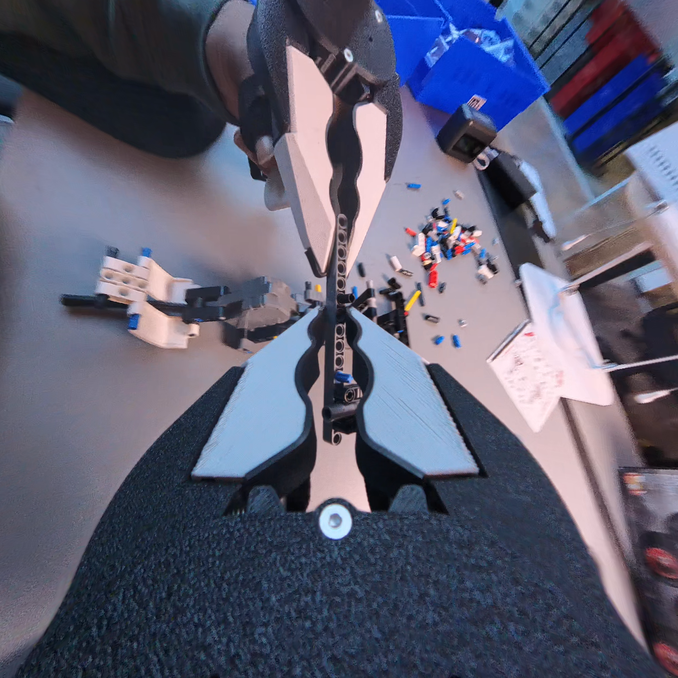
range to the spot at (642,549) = 0.35 m
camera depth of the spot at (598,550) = 0.33 m
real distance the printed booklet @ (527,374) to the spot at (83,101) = 0.53 m
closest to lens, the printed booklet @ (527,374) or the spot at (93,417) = The spot at (93,417)
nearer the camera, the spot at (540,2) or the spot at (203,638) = The spot at (203,638)
